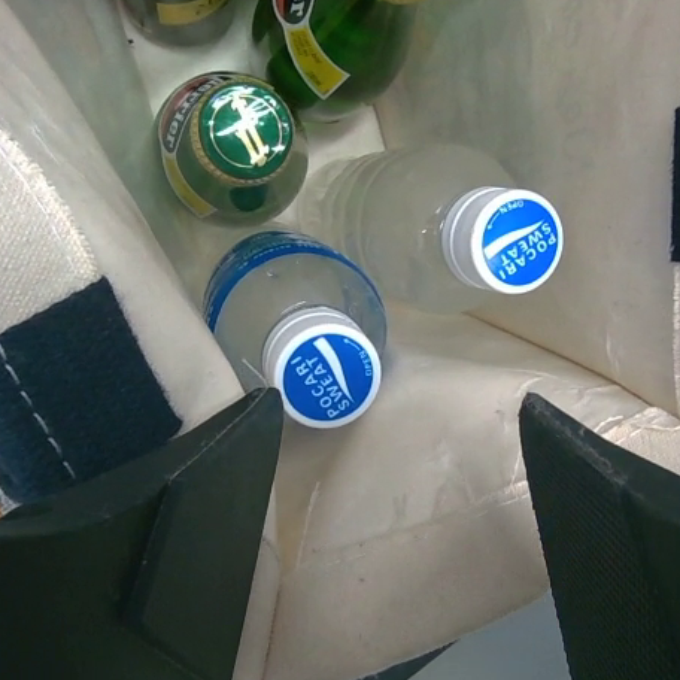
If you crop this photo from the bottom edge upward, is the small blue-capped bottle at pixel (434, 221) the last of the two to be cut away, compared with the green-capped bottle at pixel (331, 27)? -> no
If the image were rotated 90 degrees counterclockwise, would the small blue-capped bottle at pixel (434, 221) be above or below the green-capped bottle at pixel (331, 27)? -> above
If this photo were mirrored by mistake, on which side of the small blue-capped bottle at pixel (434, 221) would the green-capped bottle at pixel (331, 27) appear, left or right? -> right
